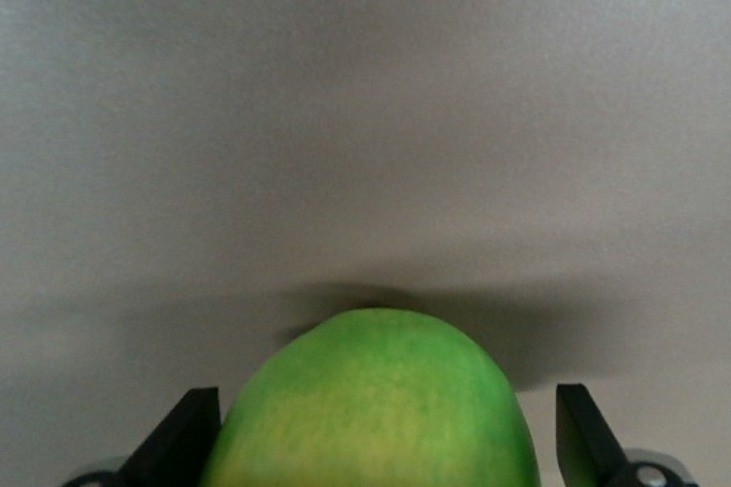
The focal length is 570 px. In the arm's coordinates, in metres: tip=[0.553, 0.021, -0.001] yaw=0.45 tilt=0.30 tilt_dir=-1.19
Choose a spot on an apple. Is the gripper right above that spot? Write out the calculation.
Apple: at (372, 452)
Spot straight below the gripper: (390, 385)
Error right in the image ≈ 0.001 m
Error up in the image ≈ 0.035 m (as if seen from straight overhead; perspective puts the point's pixel below the landing spot)
Image right, in the arm's axes = (cos(yaw), sin(yaw)) = (cos(0.45), sin(0.45)) = (0.900, 0.435)
Image up, in the arm's axes = (-sin(yaw), cos(yaw)) = (-0.435, 0.900)
Move = error right · image right + error up · image up = 0.001 · (0.900, 0.435) + 0.035 · (-0.435, 0.900) = (-0.014, 0.032) m
New position = tip + move = (0.553, 0.021) + (-0.014, 0.032) = (0.539, 0.053) m
Length of the move = √((-0.014)² + 0.032²) = 0.035 m
Lined up (within 0.02 m)? 0.035 ≥ 0.02, so no
